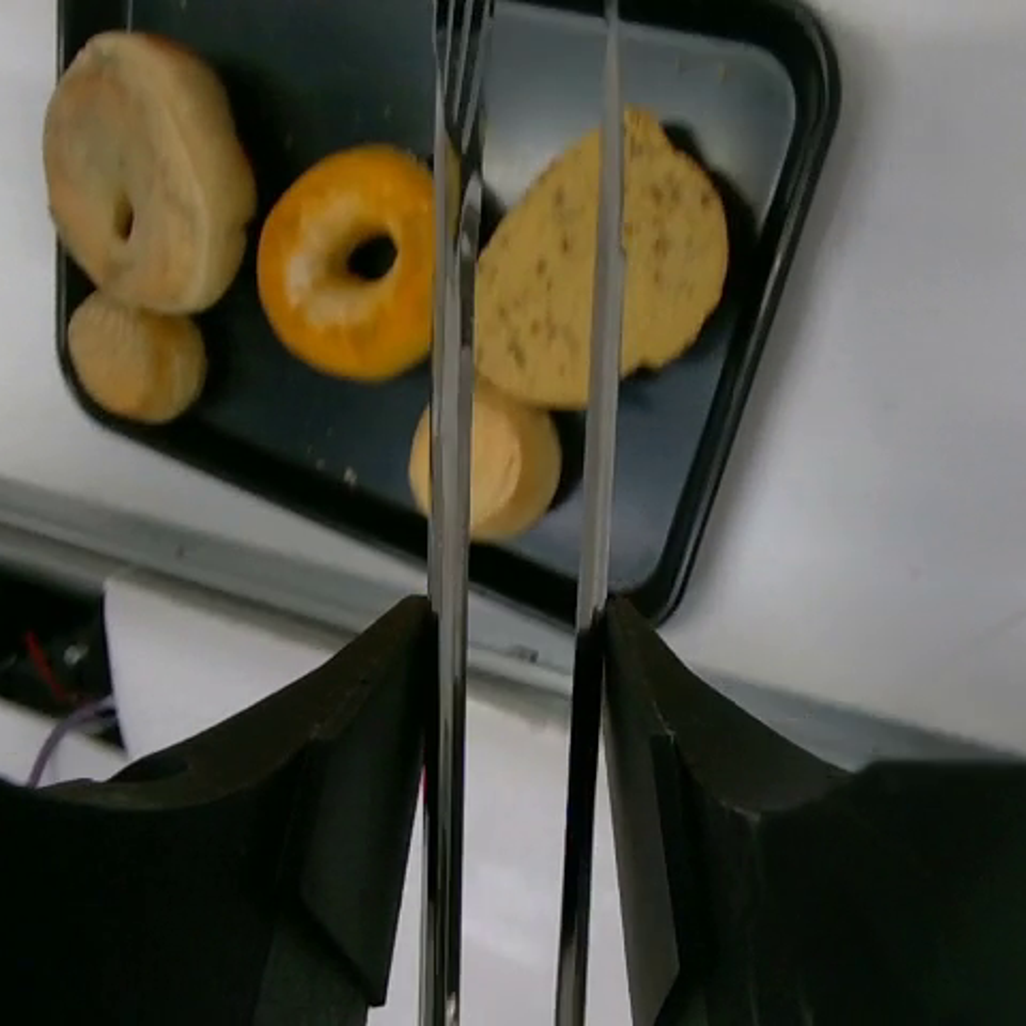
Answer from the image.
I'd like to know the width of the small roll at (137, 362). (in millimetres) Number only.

69

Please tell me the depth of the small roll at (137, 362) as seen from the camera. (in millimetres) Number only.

384

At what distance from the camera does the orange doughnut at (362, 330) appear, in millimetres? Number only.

327

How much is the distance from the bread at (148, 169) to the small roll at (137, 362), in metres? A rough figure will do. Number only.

0.09

